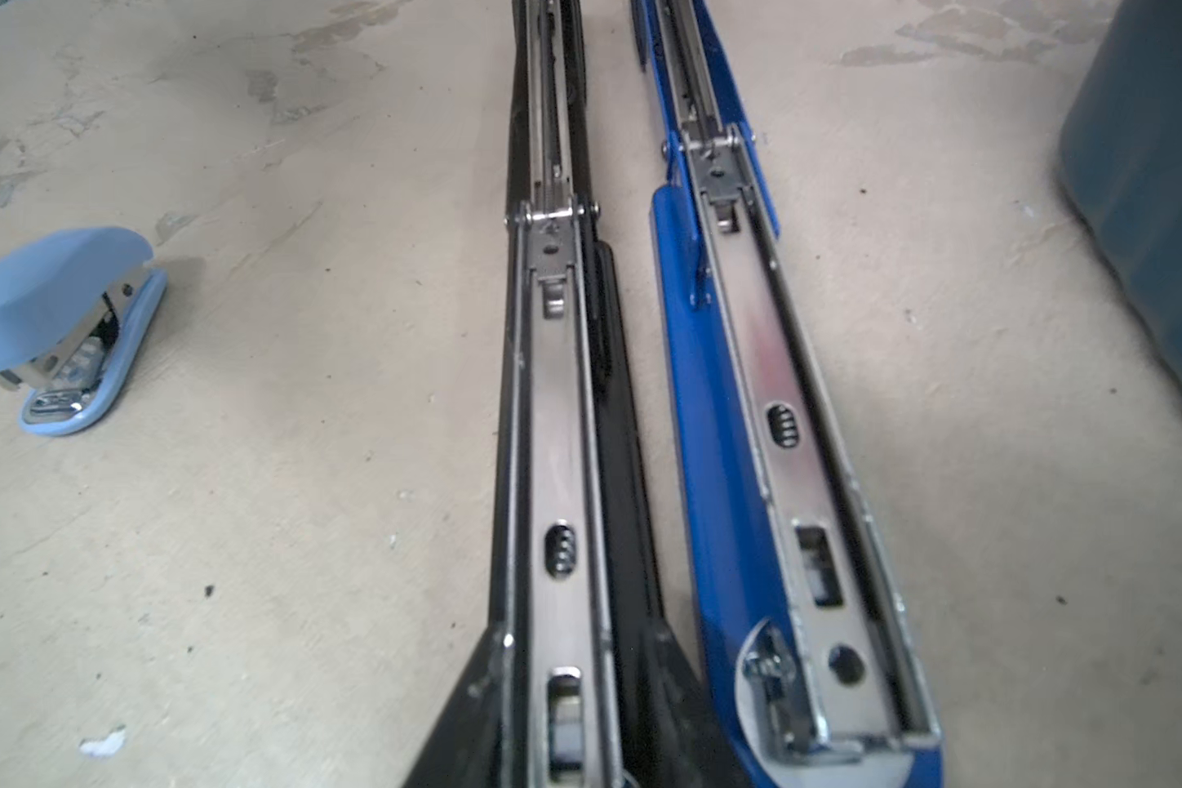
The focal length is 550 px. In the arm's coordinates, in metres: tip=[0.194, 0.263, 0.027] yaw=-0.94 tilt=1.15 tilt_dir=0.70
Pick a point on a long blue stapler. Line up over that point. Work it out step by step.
Long blue stapler: pixel (43, 322)
Going straight down, the gripper lands at: (570, 660)
Offset right in the image ≈ -0.143 m
Offset up in the image ≈ 0.079 m
Image right, in the arm's axes = (cos(yaw), sin(yaw)) = (cos(-0.94), sin(-0.94)) = (0.590, -0.808)
Image up, in the arm's axes = (-sin(yaw), cos(yaw)) = (0.808, 0.590)
Move = offset right × image right + offset up × image up = -0.143 × (0.590, -0.808) + 0.079 × (0.808, 0.590) = (-0.021, 0.162) m
Goal = tip + move = (0.194, 0.263) + (-0.021, 0.162) = (0.173, 0.425) m
Length of the move = √((-0.021)² + 0.162²) = 0.163 m
Lined up to begin with (within 0.02 m)? 0.163 ≥ 0.02, so no
